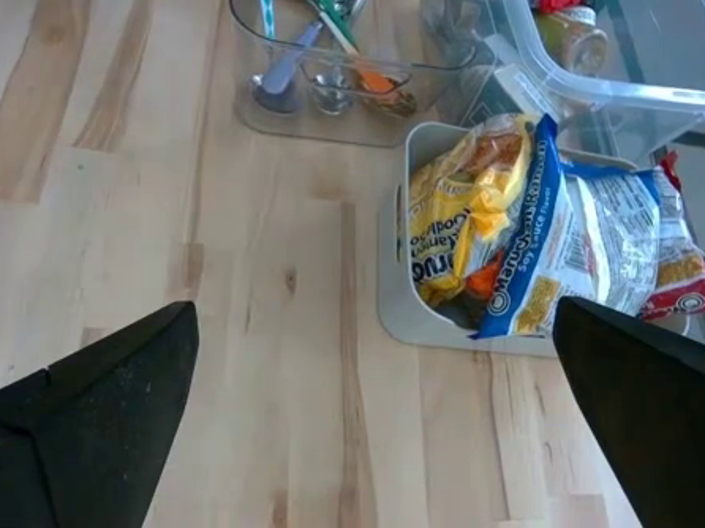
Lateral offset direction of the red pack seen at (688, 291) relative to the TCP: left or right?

Right.

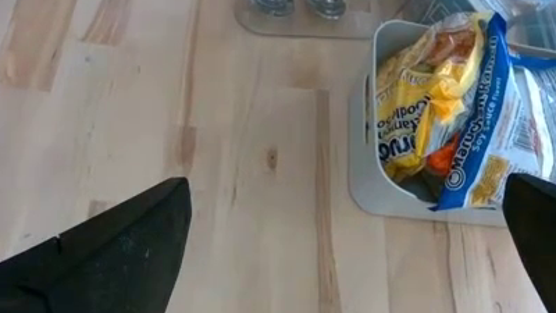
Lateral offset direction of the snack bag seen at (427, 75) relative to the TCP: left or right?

Right.

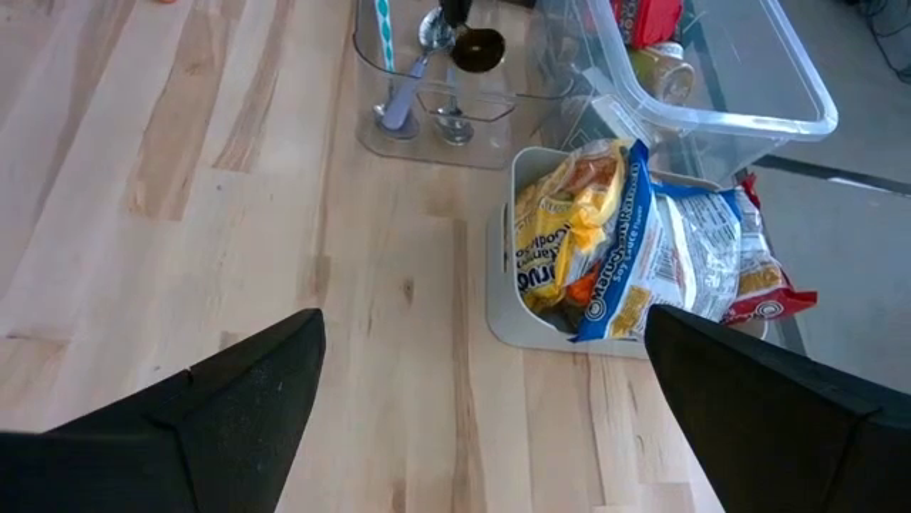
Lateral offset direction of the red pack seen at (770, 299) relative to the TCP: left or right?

Right.

